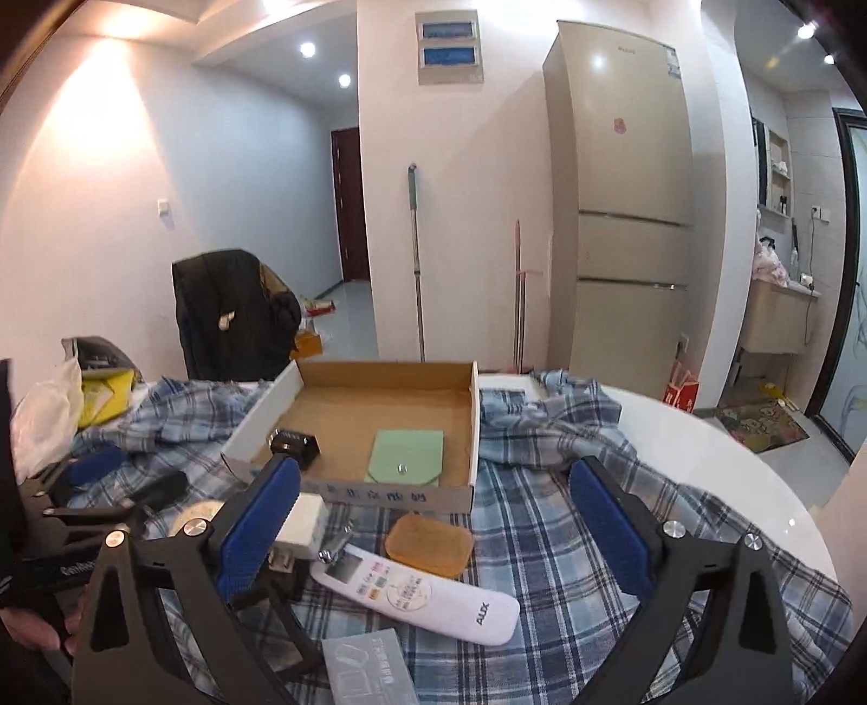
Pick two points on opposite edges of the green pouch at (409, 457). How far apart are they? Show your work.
Physical size: about 7.1 cm
Edge pixels: (370, 455), (442, 459)
Size in pixels = sqrt((442 - 370)^2 + (459 - 455)^2) = 72 px
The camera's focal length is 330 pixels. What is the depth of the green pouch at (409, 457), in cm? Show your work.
Depth = focal length * physical size / size in pixels = 330 * 7.1 / 72 = 32.5 cm
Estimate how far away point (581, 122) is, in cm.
86.0
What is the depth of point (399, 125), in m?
1.353
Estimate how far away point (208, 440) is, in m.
0.348
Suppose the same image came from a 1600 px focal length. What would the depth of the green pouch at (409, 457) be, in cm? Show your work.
Depth = focal length * physical size / size in pixels = 1600 * 7.1 / 72 = 157.8 cm
